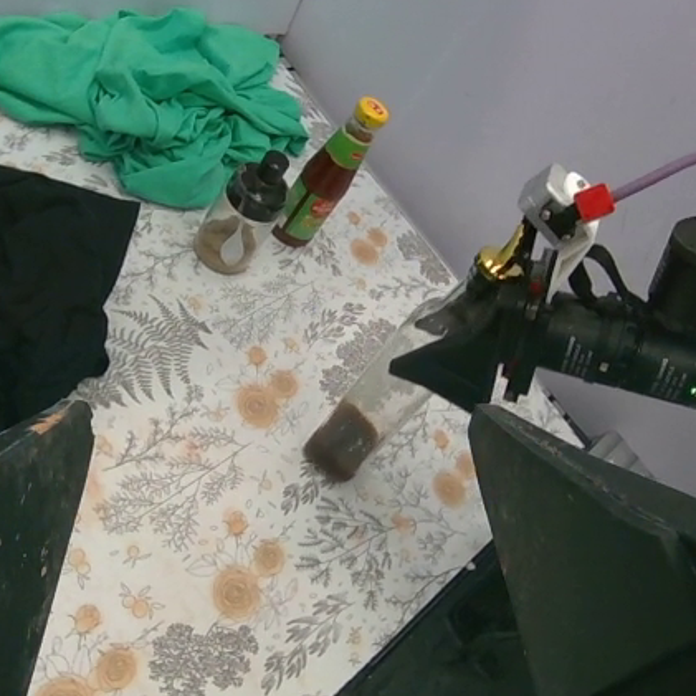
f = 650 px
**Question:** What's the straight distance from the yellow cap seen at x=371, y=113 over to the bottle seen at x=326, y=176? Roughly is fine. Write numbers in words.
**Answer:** eighty millimetres

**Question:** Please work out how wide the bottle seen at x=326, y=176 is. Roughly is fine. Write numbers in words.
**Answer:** forty-eight millimetres

